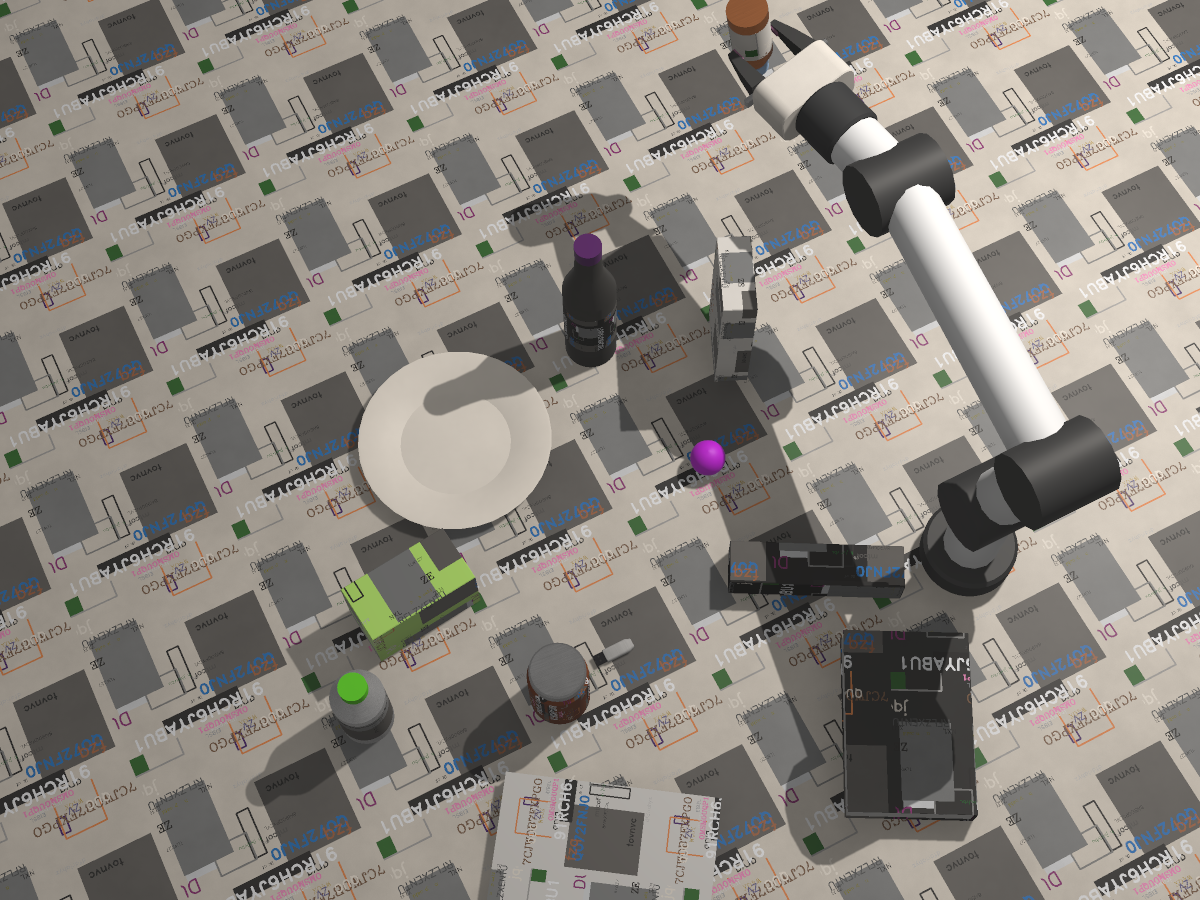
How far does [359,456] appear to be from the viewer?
2020mm

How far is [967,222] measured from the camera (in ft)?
7.05

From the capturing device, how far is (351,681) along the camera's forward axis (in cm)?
180.9

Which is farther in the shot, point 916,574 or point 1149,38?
point 1149,38

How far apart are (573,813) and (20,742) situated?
59.7cm

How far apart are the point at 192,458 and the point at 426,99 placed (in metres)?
0.54

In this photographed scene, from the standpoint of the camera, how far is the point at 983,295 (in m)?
1.72

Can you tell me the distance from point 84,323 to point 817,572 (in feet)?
2.96

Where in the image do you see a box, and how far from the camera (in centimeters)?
(732, 308), 190.9 centimeters

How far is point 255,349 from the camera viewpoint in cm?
209.2

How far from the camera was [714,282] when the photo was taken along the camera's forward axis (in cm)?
200.1

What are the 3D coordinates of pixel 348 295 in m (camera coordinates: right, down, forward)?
(-0.297, -0.183, 2.119)

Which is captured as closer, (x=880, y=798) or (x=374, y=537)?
(x=880, y=798)

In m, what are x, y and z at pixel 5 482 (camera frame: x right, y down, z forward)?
(-0.673, 0.037, 2.029)

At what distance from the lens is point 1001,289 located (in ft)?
6.94

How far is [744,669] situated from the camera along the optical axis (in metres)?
1.94

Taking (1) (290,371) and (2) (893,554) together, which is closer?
(2) (893,554)

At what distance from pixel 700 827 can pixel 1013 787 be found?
1.096 feet

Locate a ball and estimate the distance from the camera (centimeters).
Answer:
[707, 457], 199.2 centimeters
